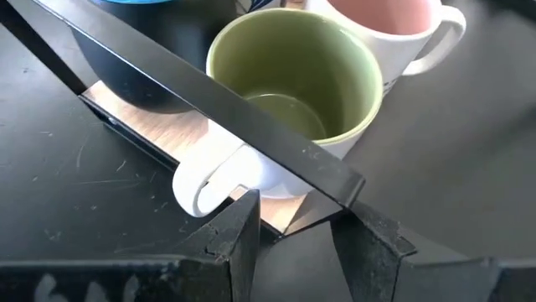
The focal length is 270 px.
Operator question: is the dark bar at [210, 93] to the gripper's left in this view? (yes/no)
Yes
